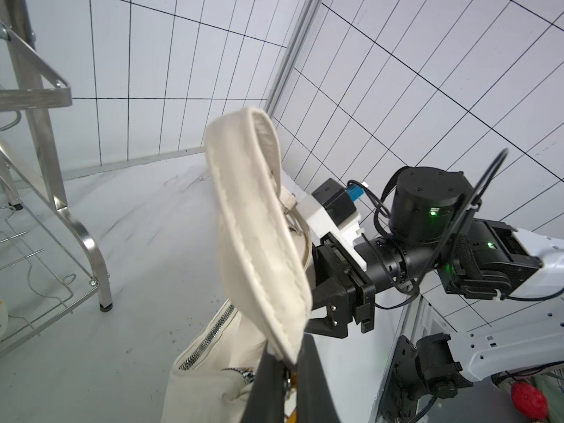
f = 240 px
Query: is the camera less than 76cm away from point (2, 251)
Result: yes
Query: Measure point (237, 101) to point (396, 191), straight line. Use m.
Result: 0.604m
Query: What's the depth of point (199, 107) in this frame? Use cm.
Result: 61.9cm
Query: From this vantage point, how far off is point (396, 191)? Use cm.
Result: 24.3cm
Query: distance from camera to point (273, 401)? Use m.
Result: 0.063m
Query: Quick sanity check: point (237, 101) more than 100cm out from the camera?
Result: no
